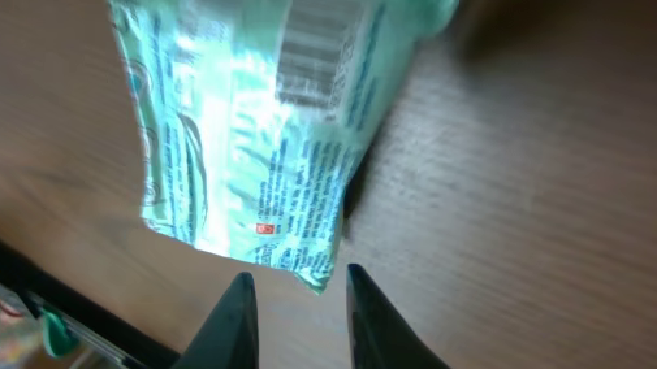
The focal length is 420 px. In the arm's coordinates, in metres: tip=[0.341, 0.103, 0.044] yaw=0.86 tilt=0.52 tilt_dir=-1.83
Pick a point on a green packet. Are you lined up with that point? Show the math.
Green packet: pixel (276, 12)
Spot straight below the gripper: (371, 162)
Gap right in the image: about -0.012 m
Gap up in the image: about 0.058 m
Image right, in the arm's axes = (cos(yaw), sin(yaw)) = (cos(0.86), sin(0.86)) = (0.652, 0.758)
Image up, in the arm's axes = (-sin(yaw), cos(yaw)) = (-0.758, 0.652)
Move = gap right * image right + gap up * image up = -0.012 * (0.652, 0.758) + 0.058 * (-0.758, 0.652) = (-0.052, 0.029) m
Target = tip + move = (0.341, 0.103) + (-0.052, 0.029) = (0.289, 0.132) m
Distance to move = sqrt((-0.052)^2 + 0.029^2) = 0.060 m
Lined up (within 0.02 m)? 0.060 >= 0.02, so no
